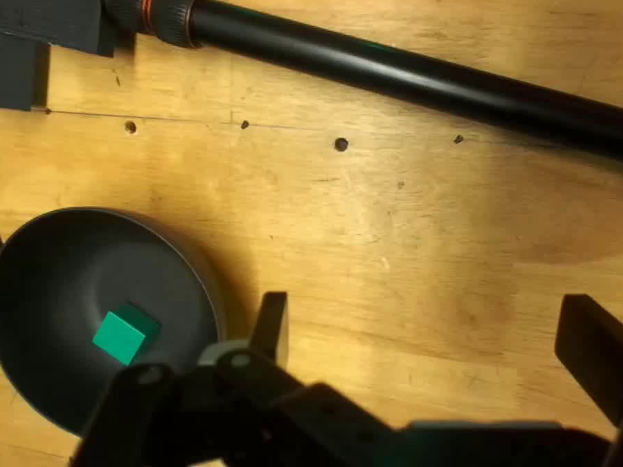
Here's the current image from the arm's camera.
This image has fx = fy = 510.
Estimate the green block's real width, not how big it looks in the image.
[A] 78 millimetres
[B] 160 millimetres
[C] 329 millimetres
[D] 38 millimetres
D
Could you estimate how far the green block is from the camera?
[A] 553 millimetres
[B] 381 millimetres
B
